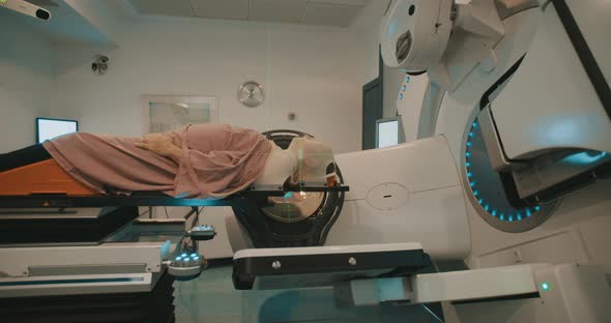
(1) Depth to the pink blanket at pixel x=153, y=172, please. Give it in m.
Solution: roughly 1.672 meters
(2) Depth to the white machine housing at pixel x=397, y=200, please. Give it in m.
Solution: roughly 2.013 meters
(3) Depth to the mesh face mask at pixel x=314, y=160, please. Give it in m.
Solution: roughly 1.793 meters
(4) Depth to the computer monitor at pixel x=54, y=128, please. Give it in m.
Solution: roughly 4.141 meters
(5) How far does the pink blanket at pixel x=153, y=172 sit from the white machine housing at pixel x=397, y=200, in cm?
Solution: roughly 131.7 centimeters
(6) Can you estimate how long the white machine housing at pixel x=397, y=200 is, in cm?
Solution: roughly 135.6 centimeters
